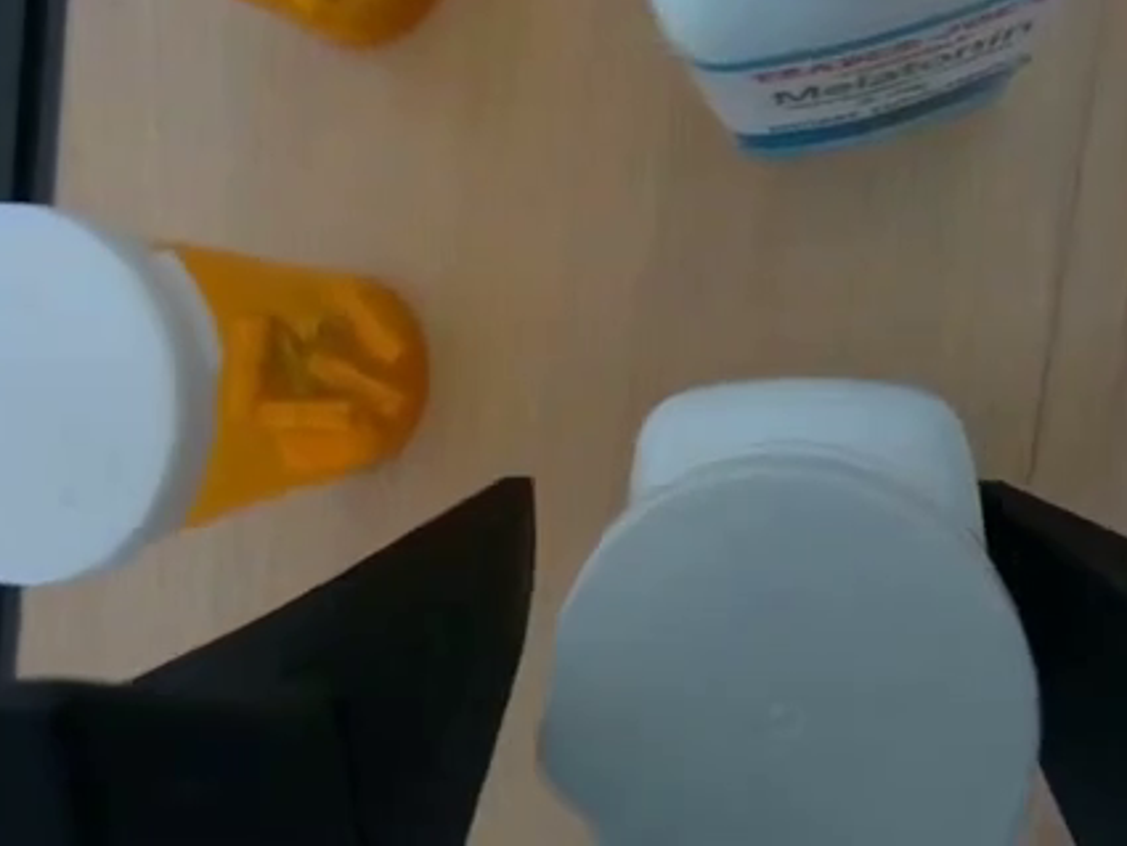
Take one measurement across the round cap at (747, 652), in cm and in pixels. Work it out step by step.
Real size: about 3.8 cm
Edges: (558, 652), (1027, 652)
Size in pixels = 1027 - 558 = 469 px
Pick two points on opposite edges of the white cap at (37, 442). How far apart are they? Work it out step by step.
Real size: about 4.3 cm
Edges: (37, 208), (37, 582)
Size in pixels = 582 - 208 = 374 px
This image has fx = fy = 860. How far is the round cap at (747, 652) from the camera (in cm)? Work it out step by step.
Distance from the camera = focal length * real size / size in pixels = 860 * 3.8 / 469 = 7.0 cm
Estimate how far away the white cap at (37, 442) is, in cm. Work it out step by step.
Distance from the camera = focal length * real size / size in pixels = 860 * 4.3 / 374 = 9.9 cm
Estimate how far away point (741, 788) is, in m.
0.070
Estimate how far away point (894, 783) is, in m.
0.069
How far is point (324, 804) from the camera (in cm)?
5.5
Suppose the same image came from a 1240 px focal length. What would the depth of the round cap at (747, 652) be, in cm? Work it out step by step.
Distance from the camera = focal length * real size / size in pixels = 1240 * 3.8 / 469 = 10.0 cm
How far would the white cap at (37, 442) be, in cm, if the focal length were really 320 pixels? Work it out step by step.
Distance from the camera = focal length * real size / size in pixels = 320 * 4.3 / 374 = 3.7 cm
